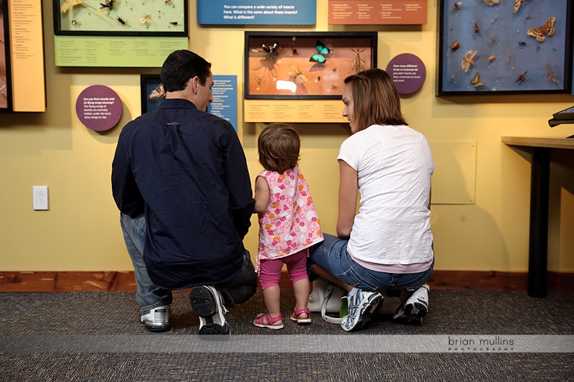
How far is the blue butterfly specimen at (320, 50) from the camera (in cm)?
283.6
